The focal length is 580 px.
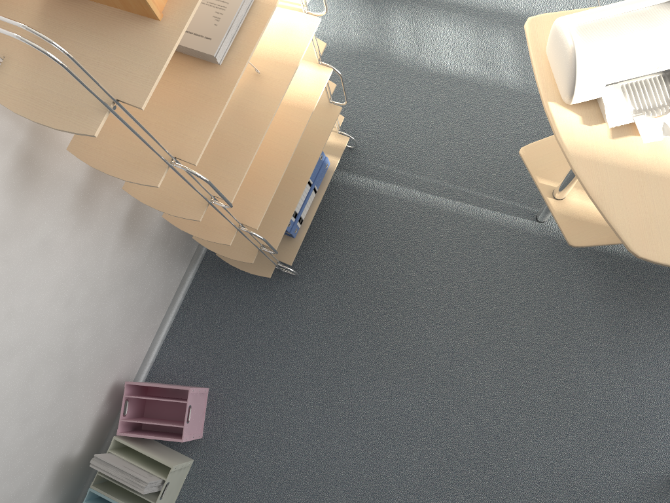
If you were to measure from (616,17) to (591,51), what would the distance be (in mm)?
114

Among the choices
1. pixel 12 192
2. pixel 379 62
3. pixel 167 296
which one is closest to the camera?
pixel 12 192

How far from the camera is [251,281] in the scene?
7.56 ft

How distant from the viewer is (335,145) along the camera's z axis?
2.25 m

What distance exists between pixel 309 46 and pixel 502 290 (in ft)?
3.67

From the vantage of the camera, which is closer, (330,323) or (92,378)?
(92,378)

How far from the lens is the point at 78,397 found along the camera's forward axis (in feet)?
6.28

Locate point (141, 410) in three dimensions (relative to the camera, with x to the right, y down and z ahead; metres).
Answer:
(-0.74, 0.60, 2.20)

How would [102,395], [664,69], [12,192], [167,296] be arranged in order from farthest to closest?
[167,296] > [102,395] > [664,69] > [12,192]

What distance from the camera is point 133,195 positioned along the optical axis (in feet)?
4.85

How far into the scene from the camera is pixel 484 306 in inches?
85.3

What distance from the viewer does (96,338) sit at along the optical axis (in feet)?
6.18

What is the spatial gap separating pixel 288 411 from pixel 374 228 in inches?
30.5

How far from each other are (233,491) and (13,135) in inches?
57.4

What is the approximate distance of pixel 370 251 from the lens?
7.46 feet

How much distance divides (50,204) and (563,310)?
5.66 feet

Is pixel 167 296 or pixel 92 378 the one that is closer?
pixel 92 378

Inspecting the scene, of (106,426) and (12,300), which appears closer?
(12,300)

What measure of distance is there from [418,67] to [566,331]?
121 cm

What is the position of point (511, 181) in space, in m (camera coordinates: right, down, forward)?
(0.69, -0.27, 2.27)

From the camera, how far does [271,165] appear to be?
172cm

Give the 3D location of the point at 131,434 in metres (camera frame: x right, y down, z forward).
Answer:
(-0.71, 0.64, 2.03)

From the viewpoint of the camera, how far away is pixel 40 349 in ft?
5.35
